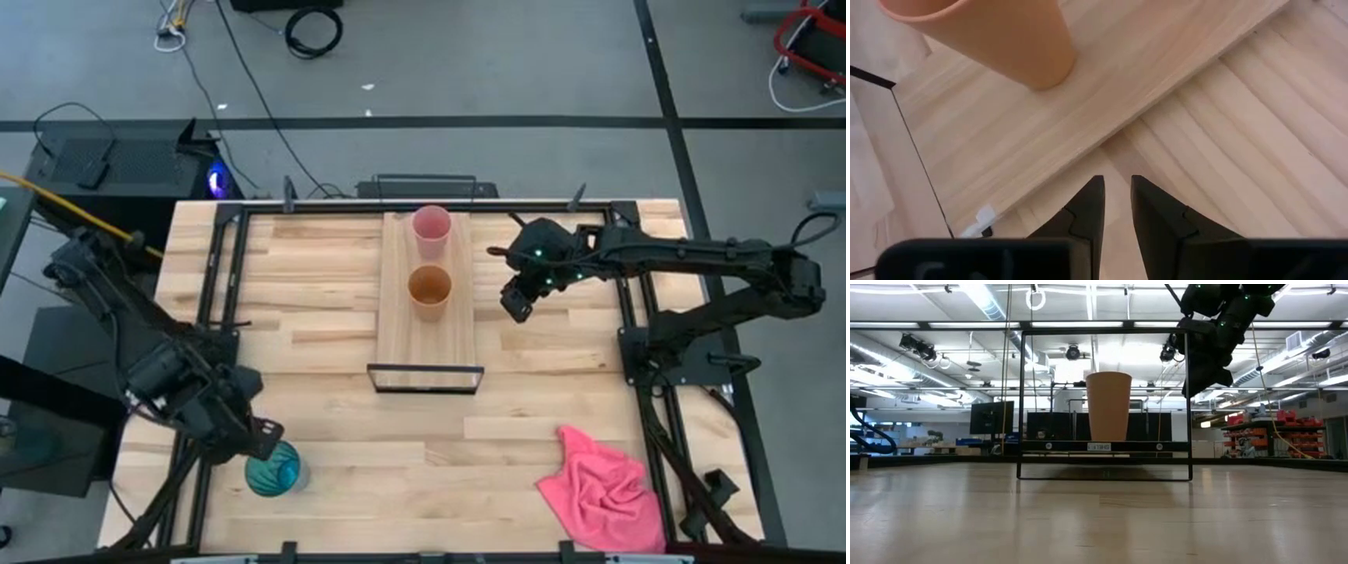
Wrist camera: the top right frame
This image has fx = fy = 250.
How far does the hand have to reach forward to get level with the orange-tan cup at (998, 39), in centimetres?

5.6 cm forward.

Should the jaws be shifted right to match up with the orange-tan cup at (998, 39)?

No

